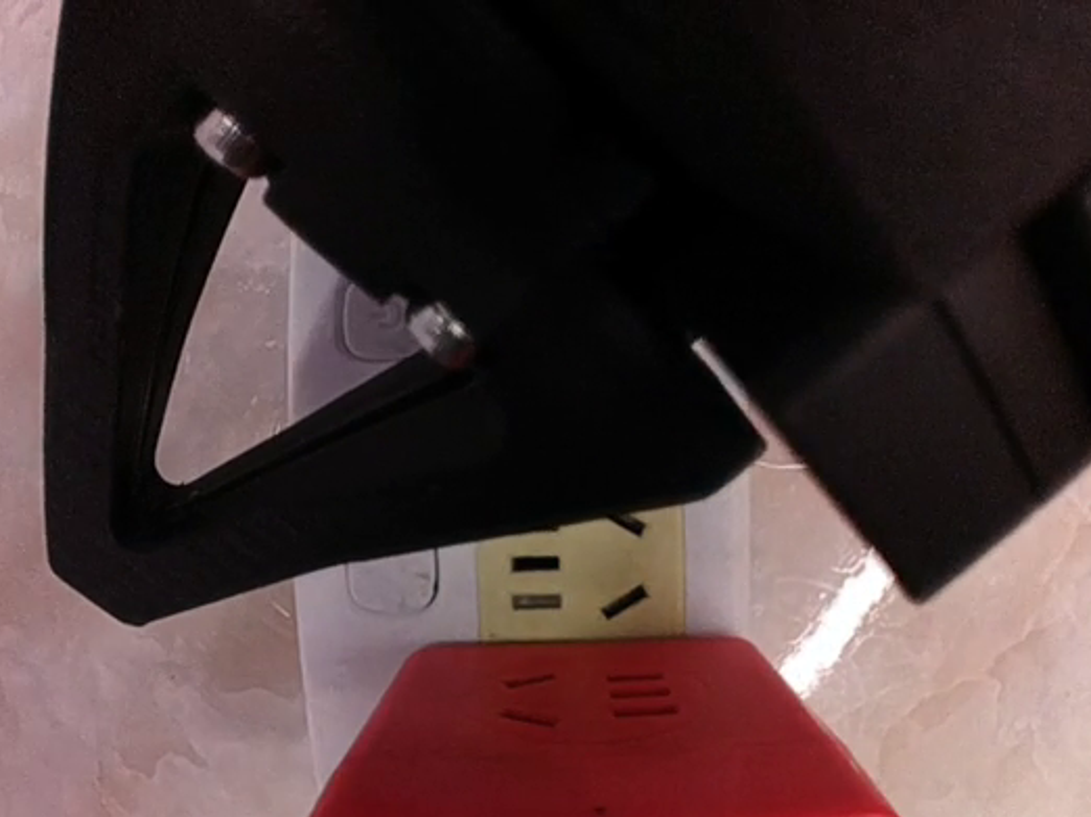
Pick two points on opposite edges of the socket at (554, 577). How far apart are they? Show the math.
Actual size ≈ 3.3 cm
Endpoints: (479, 581), (684, 572)
Size in pixels = √((684 − 479)² + (581 − 572)²) = 205 px
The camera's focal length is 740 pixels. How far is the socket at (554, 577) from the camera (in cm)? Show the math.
Distance = focal length × actual size ÷ size in pixels = 740 × 3.3 ÷ 205 = 11.9 cm
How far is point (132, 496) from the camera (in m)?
0.072
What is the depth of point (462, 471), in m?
0.061
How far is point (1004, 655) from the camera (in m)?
0.155
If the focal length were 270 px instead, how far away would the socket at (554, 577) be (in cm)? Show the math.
Distance = focal length × actual size ÷ size in pixels = 270 × 3.3 ÷ 205 = 4.3 cm
